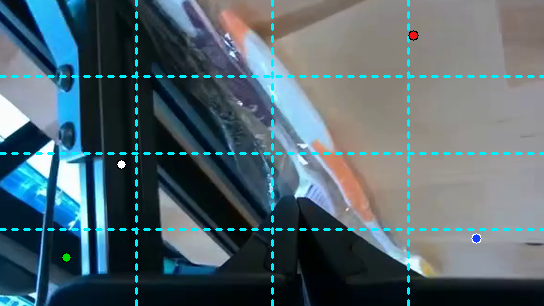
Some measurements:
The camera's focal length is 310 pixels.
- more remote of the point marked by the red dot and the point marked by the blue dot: The point marked by the blue dot.
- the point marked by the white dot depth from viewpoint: 4.1 inches.
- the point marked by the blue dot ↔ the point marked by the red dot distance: 4.9 inches.
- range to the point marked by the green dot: 14.6 inches.
